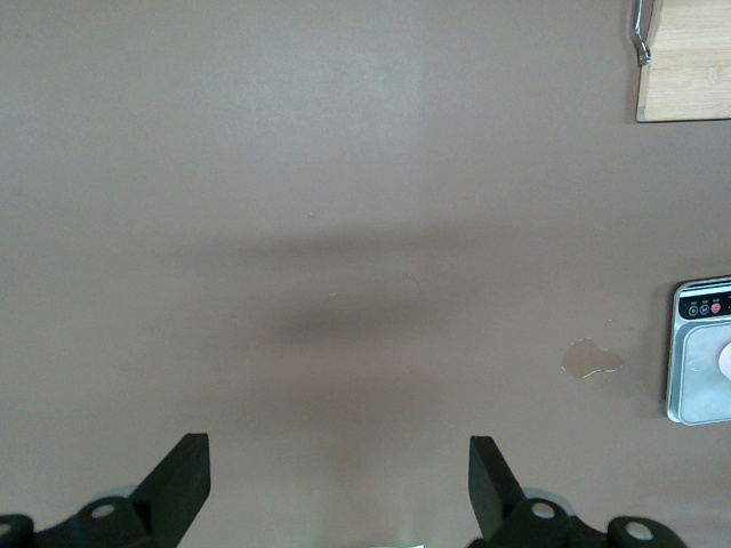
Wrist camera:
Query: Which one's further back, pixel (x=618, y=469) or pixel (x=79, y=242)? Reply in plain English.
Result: Of the two, pixel (x=618, y=469) and pixel (x=79, y=242), the farther is pixel (x=618, y=469).
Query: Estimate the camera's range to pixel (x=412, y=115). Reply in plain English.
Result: The estimated depth of pixel (x=412, y=115) from the camera is 19.5 inches.
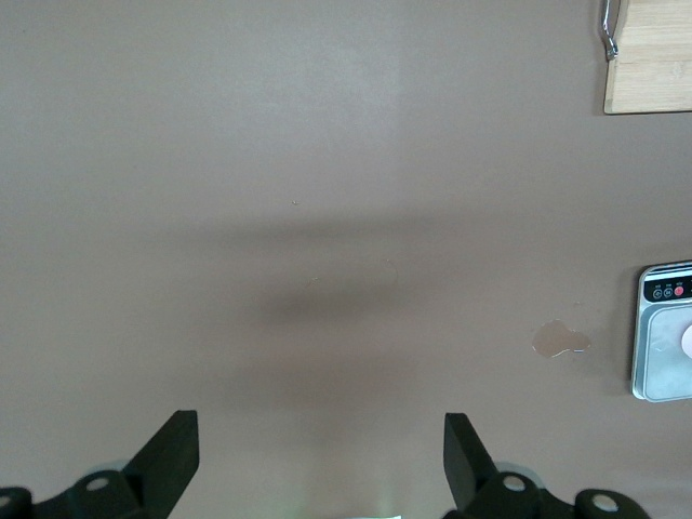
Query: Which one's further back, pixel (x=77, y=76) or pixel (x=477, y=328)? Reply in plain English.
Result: Of the two, pixel (x=77, y=76) and pixel (x=477, y=328), the farther is pixel (x=477, y=328).
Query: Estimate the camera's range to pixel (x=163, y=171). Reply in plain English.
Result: The estimated depth of pixel (x=163, y=171) from the camera is 19.6 inches.
